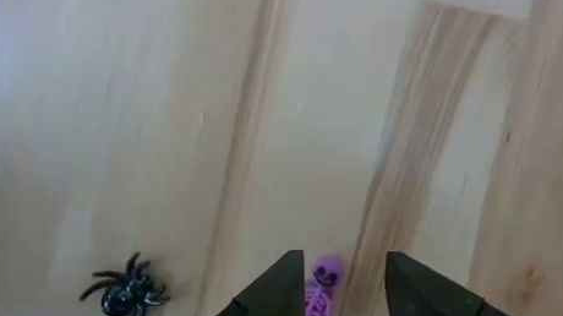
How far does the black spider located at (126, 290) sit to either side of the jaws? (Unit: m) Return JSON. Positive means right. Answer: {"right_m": -0.082}
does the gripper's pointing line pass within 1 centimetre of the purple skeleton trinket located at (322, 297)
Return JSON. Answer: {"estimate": false}
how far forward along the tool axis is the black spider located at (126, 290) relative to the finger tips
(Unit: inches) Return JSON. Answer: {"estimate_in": 1.4}
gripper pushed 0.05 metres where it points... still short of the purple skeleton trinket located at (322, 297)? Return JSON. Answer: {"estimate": false}
